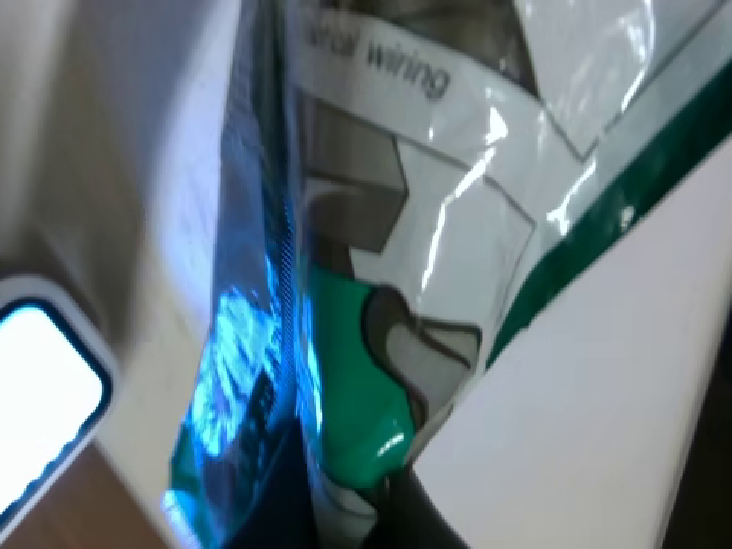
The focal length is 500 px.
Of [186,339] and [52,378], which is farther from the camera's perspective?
[186,339]

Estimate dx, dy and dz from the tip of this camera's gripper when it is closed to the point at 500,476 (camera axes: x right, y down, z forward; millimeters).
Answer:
(85, 82, 197)

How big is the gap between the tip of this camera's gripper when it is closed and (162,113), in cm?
15.2

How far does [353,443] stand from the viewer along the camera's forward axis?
0.222 feet

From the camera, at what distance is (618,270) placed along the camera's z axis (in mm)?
200

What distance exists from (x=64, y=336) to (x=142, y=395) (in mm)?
106

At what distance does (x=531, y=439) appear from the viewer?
268mm

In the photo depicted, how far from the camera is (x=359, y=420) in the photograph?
0.221 ft

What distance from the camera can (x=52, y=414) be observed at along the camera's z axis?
19.7cm

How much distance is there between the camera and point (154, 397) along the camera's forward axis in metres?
0.293

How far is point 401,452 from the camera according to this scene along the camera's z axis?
0.230 ft

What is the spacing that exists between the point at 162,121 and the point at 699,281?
0.712 feet

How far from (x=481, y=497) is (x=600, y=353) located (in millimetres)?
134

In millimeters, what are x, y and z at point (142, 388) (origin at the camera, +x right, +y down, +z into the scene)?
(-135, 69, 289)

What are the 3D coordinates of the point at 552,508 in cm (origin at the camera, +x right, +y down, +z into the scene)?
(11.0, 13.9, 30.2)

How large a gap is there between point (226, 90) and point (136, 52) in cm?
3.5

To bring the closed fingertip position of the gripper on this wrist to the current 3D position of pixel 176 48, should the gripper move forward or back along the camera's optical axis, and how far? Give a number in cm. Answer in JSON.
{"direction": "forward", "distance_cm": 7.7}

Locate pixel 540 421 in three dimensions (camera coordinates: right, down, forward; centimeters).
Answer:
(8.8, 7.5, 25.8)

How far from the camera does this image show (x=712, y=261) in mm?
193

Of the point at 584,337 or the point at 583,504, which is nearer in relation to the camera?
the point at 584,337

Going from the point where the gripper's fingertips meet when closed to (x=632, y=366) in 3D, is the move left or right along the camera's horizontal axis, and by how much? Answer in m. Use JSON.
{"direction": "right", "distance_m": 0.125}

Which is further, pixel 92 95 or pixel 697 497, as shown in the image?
pixel 697 497

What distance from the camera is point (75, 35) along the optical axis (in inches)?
6.78

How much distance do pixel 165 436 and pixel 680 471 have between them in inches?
11.75

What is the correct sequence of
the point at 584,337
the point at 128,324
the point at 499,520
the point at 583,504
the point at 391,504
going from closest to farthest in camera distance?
the point at 391,504
the point at 584,337
the point at 128,324
the point at 583,504
the point at 499,520

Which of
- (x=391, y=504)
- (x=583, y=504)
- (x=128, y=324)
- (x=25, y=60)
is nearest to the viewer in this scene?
(x=391, y=504)

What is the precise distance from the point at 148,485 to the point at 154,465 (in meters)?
0.033
